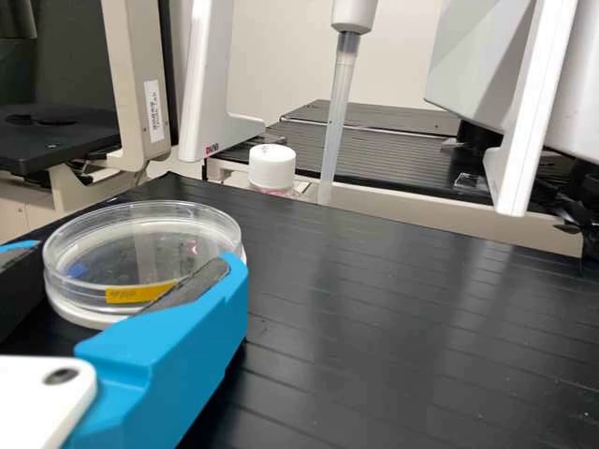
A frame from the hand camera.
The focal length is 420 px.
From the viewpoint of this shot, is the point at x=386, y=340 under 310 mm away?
Yes.
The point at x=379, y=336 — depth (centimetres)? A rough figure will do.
Somewhere near 17 cm.
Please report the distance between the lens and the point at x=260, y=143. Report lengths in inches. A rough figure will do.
About 19 in.
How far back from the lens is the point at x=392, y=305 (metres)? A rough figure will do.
Maybe 0.19 m.
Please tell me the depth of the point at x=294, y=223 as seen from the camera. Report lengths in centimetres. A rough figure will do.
Its depth is about 27 cm.
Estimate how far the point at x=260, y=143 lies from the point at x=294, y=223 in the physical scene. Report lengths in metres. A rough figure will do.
It comes to 0.23 m.
